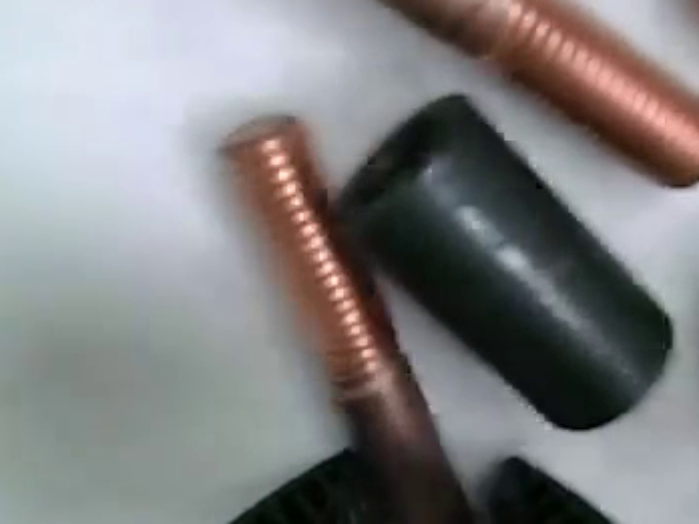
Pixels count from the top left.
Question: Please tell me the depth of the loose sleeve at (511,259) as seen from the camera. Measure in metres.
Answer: 0.106 metres.

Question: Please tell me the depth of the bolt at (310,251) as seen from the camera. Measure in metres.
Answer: 0.114 metres.

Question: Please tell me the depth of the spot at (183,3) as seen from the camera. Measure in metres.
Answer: 0.107 metres.

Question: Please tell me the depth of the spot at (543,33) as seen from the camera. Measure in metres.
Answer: 0.099 metres.

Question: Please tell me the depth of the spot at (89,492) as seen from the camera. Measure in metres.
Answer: 0.137 metres.

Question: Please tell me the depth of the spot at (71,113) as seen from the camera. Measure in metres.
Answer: 0.113 metres.

